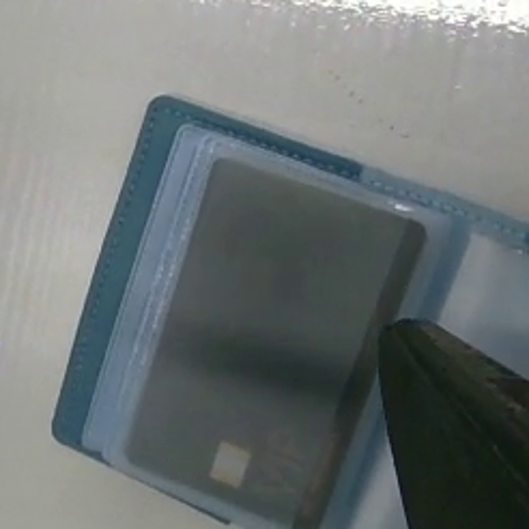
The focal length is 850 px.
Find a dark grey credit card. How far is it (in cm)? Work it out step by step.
Location: (297, 269)
Endpoints: (211, 494), (324, 190)
Span in pixels = √((324 - 211)² + (494 - 190)²) = 324 px
Actual span ≈ 8.7 cm
Distance from the camera = focal length · actual span / span in pixels = 850 · 8.7 / 324 = 22.8 cm
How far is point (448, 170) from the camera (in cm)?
20.5
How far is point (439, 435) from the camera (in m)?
0.117
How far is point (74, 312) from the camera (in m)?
0.239
